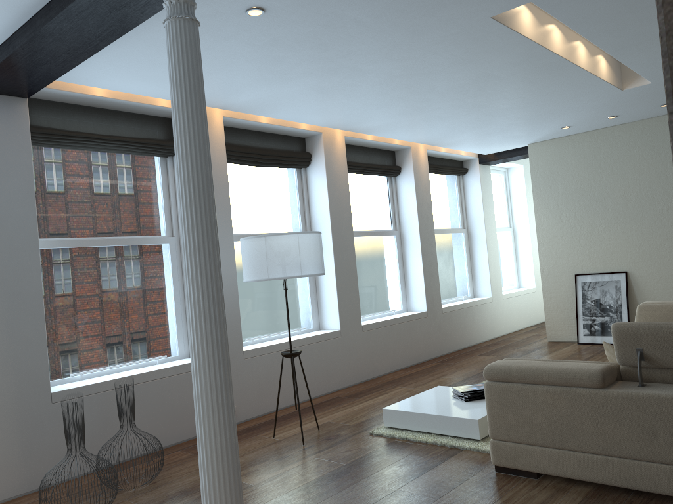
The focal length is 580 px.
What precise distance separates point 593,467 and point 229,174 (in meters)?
4.42

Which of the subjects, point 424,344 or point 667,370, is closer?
point 667,370

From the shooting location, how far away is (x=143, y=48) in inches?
154

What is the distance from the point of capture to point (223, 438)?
257 centimetres

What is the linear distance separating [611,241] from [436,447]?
5.09 meters

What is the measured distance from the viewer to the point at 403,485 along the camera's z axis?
12.1 feet

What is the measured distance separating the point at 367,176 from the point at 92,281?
13.6 ft

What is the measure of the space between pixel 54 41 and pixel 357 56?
2.10 meters

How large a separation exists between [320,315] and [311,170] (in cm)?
175

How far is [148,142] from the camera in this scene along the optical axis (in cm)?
532

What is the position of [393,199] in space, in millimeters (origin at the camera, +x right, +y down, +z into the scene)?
(820, -753, 8404)

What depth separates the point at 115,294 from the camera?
5126 millimetres

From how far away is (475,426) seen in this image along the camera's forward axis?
4356 millimetres

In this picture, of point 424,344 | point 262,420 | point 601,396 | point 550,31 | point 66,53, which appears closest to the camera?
point 601,396

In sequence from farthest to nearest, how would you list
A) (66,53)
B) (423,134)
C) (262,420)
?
(423,134), (262,420), (66,53)

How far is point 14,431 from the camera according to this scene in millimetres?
4134

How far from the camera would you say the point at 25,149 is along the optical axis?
4.35 m

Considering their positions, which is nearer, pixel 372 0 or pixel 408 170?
pixel 372 0

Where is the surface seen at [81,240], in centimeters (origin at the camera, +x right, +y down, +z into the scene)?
(-216, -10, 493)

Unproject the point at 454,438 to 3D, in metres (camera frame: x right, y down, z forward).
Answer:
(0.91, 1.44, 4.49)

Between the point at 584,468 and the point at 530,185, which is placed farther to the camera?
the point at 530,185

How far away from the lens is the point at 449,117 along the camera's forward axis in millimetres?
6669

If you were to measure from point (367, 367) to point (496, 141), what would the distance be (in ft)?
12.4
